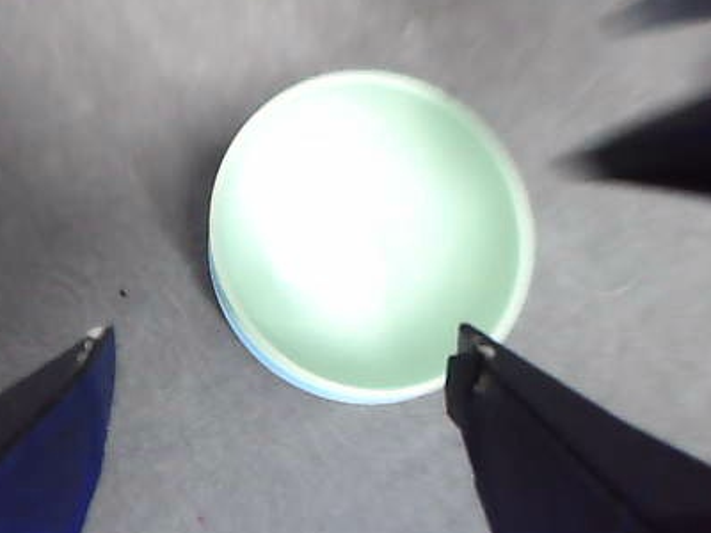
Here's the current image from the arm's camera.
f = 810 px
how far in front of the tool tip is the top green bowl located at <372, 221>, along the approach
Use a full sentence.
The top green bowl located at <372, 221> lies ahead of the gripper tips, along the gripper axis, by 26.5 cm.
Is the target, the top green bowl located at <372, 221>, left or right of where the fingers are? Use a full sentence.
Relative to the gripper, the top green bowl located at <372, 221> is on the right.
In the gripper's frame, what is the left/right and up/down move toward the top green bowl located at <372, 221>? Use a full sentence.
In the gripper's frame, pointing the fingers straight at the top green bowl located at <372, 221> calls for a shift of 4.4 cm to the right and 8.7 cm down.
